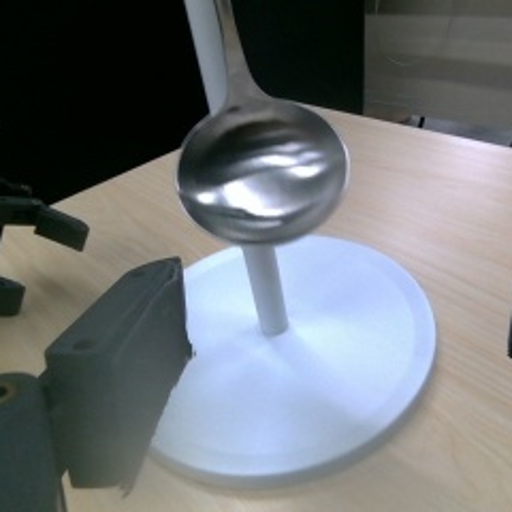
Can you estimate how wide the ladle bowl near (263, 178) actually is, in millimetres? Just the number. 68
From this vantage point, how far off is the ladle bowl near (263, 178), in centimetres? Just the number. 18.3
